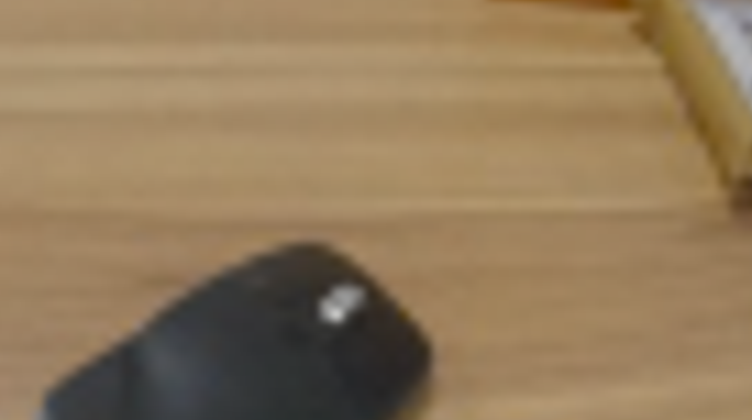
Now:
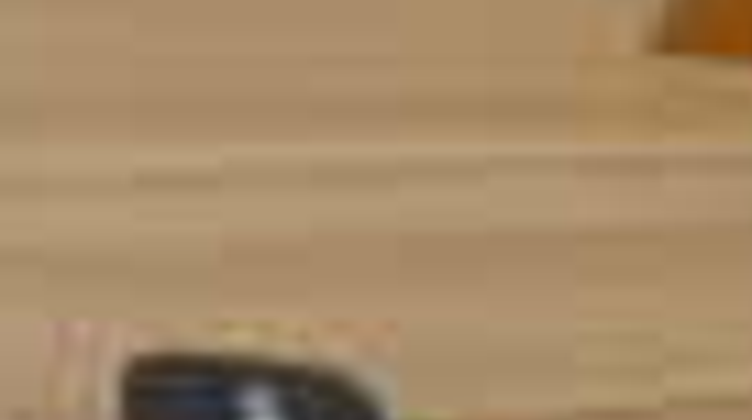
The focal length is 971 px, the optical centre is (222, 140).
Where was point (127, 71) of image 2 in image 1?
[86, 6]
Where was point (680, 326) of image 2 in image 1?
[485, 169]
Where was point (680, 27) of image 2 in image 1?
out of view
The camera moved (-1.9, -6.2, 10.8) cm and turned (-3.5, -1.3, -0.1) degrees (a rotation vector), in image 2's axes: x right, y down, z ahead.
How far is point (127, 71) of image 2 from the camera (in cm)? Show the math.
Same point in image 1: (86, 6)
Lens distortion: small
With the camera's turn undone = (86, 6) rotated by (3.5, 1.3, 0.1) degrees = (107, -55)
Disparity in y = -55 - 71 = -126 px
Pixels from centre = -55 - 140 = -195 px
Depth = (focal length * move down - pixels from centre * move ahead) / disparity = (971 * (-6.2) - (-195) * 10.8) / (-126) = (-6020.2 - (-2106)) / (-126) = -3914.2 / (-126) = 31.1 cm
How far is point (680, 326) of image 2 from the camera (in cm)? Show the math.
Same point in image 1: (485, 169)
Lens distortion: too large to triangulate
Depth ~ 24.2 cm
